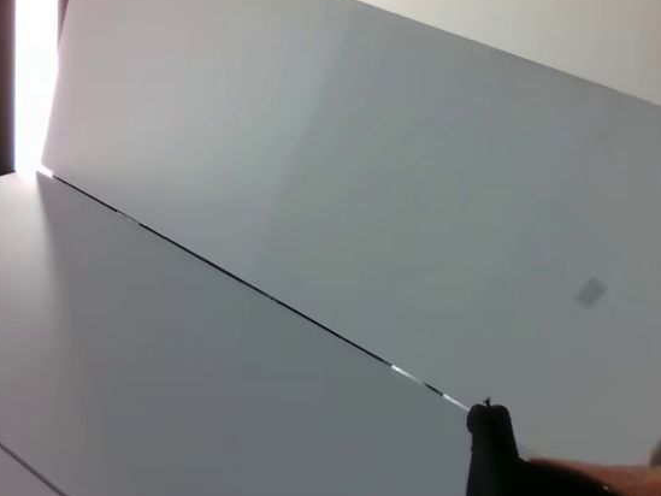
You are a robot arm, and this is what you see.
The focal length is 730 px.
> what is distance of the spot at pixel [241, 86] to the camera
85.7 cm.
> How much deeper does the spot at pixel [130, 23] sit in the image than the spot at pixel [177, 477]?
27.6 cm.
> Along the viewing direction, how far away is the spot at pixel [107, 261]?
88.0 cm.
